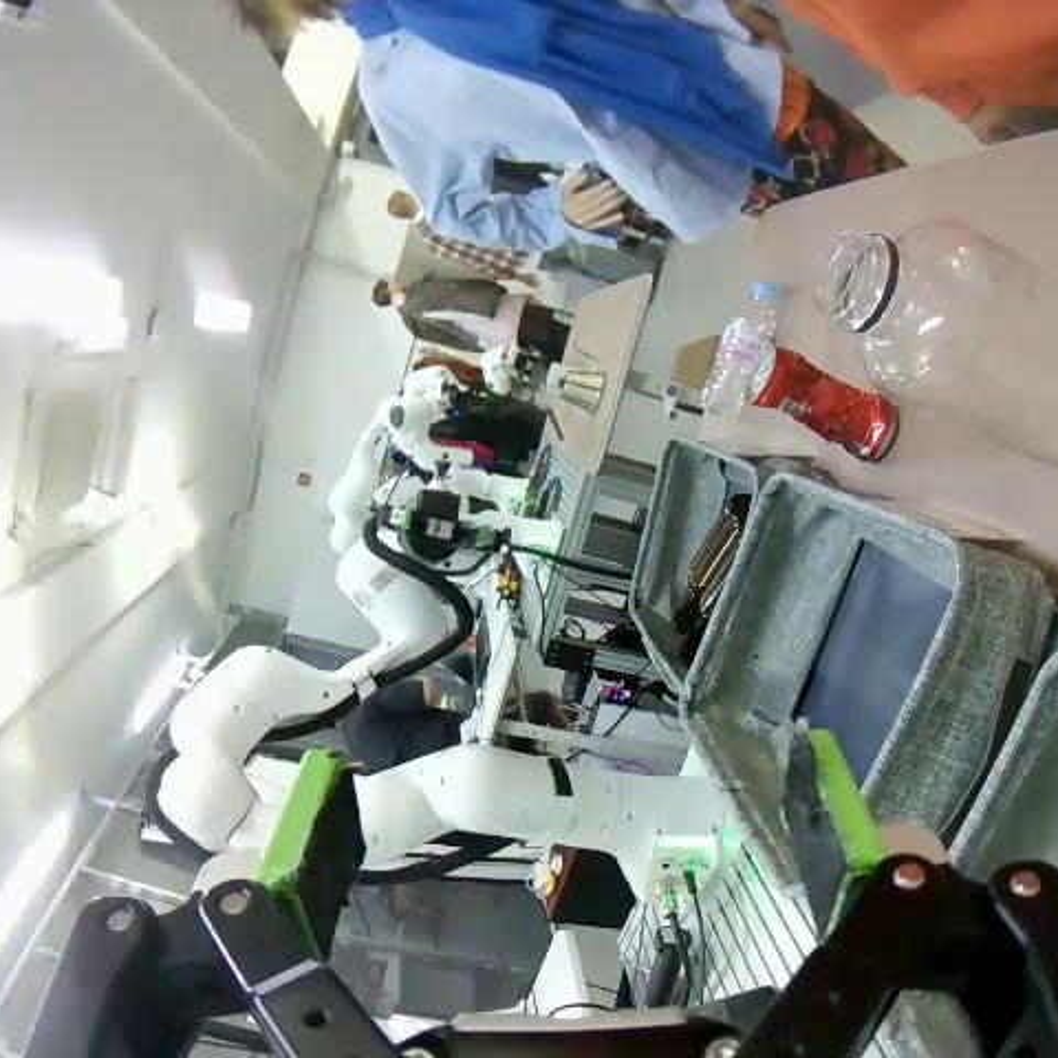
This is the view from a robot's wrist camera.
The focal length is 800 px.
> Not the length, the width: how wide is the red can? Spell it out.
four centimetres
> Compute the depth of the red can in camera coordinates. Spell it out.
sixty-one centimetres
